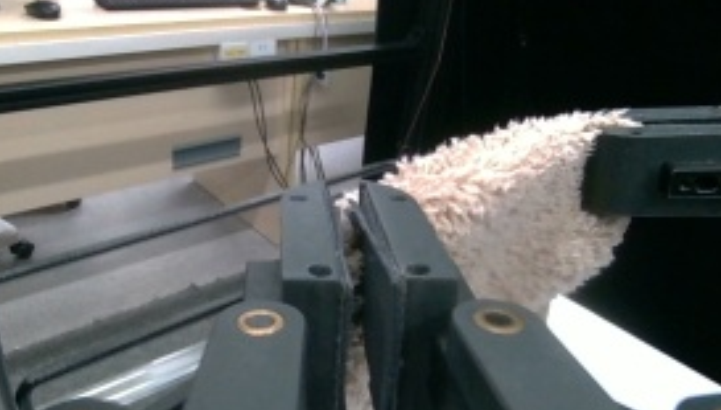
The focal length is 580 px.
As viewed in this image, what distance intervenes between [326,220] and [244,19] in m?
1.43

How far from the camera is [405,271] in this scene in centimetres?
8.1

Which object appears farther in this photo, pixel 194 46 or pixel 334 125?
pixel 334 125

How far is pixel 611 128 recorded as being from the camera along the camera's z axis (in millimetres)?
171

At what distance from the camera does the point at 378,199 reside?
110 mm

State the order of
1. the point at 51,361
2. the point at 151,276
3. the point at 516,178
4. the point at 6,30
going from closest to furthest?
the point at 516,178 → the point at 6,30 → the point at 51,361 → the point at 151,276

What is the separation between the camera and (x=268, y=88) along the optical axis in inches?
61.86

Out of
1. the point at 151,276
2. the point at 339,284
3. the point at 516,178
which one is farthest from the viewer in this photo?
the point at 151,276

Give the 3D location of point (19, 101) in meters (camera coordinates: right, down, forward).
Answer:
(-0.534, -0.162, 0.833)

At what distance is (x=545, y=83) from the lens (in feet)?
4.75

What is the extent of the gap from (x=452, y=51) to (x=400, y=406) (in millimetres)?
1442

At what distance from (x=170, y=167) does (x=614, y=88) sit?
106.9 cm

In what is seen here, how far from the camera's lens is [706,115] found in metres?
0.18

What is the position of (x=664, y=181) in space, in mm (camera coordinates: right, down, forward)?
(79, -6, 162)

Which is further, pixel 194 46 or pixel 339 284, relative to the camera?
pixel 194 46

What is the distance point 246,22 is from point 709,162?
138.4cm

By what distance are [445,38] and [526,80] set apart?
23.9 centimetres

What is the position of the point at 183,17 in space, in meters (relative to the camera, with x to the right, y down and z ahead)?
(-0.433, -0.459, 1.352)

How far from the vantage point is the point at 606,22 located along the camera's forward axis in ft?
4.27

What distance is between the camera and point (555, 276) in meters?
0.18

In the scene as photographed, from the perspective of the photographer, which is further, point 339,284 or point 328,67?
point 328,67

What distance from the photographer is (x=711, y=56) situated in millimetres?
1168

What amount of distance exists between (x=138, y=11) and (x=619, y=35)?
1105mm
